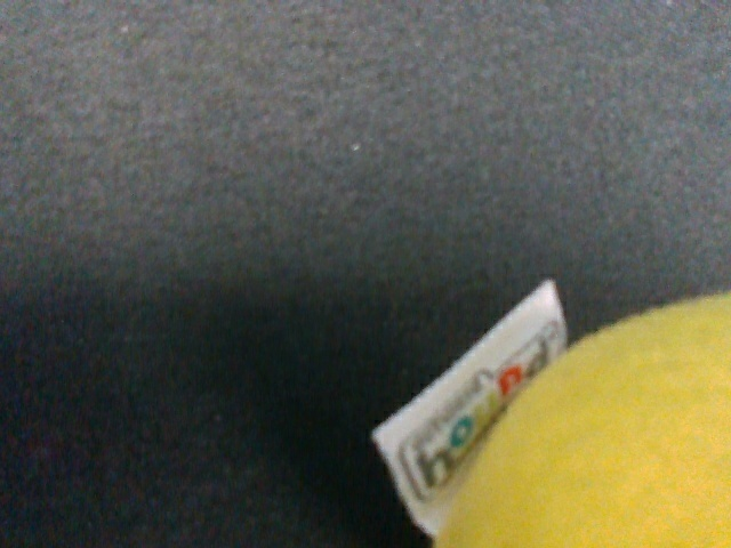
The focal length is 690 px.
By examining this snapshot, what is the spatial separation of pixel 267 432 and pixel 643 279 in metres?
0.055

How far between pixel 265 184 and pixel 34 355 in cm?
3.9

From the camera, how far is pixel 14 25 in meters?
0.096

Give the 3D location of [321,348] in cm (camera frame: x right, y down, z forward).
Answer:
(-0.6, 1.0, 9.5)

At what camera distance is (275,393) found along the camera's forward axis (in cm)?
9.5

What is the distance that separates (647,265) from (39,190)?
8.3cm

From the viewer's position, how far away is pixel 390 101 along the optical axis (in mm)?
95

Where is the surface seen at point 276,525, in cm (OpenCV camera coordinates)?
(-1.2, 3.4, 9.5)

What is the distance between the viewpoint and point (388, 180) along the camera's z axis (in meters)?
0.095

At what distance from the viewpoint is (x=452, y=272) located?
9.5 centimetres

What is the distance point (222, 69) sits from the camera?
0.095 m

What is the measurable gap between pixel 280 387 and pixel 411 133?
0.129 feet

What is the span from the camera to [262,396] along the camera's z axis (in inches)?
3.76

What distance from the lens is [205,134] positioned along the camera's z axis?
9.5cm

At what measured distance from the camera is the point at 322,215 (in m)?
0.095

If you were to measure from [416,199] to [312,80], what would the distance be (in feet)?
0.071

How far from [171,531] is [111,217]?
0.044 metres

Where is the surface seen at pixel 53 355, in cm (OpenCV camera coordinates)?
(-4.3, 1.1, 9.6)
